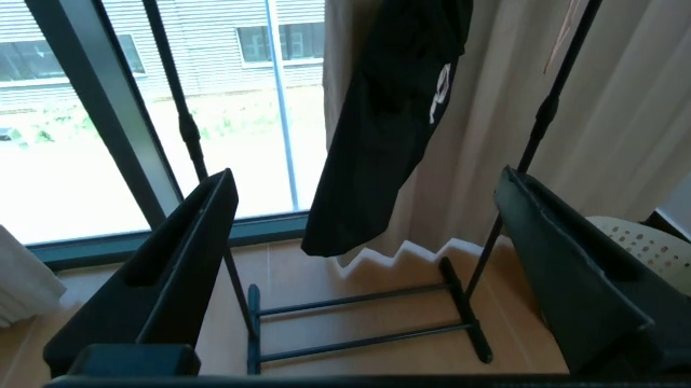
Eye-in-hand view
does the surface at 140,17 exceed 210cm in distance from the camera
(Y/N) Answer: N
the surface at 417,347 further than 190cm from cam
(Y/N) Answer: N
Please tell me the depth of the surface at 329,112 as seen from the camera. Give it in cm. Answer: 96.5cm
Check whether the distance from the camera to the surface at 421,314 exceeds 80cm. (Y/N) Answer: Y
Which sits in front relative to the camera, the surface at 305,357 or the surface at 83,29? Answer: The surface at 83,29
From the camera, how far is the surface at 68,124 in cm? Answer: 108.4cm
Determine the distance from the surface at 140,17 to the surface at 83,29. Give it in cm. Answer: 15.7cm
